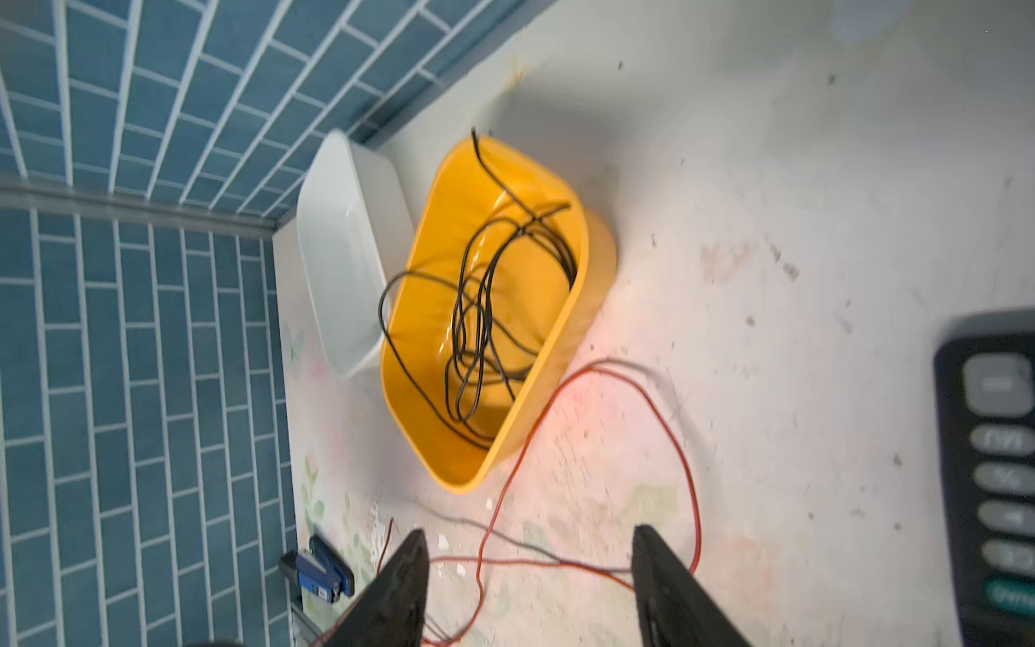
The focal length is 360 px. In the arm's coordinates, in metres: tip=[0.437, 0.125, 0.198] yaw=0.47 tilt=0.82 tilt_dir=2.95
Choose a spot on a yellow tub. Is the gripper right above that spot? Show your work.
Yellow tub: at (544, 300)
Where the gripper would land: (706, 421)
Gap right in the image ≈ -0.124 m
Gap up in the image ≈ 0.081 m
Image right, in the arm's axes = (cos(yaw), sin(yaw)) = (cos(0.47), sin(0.47)) = (0.892, 0.453)
Image up, in the arm's axes = (-sin(yaw), cos(yaw)) = (-0.453, 0.892)
Move = gap right × image right + gap up × image up = -0.124 × (0.892, 0.453) + 0.081 × (-0.453, 0.892) = (-0.147, 0.016) m
New position = tip + move = (0.437, 0.125) + (-0.147, 0.016) = (0.290, 0.141) m
Distance to move = √((-0.147)² + 0.016²) = 0.148 m
Lined up (within 0.02 m)? 0.148 ≥ 0.02, so no
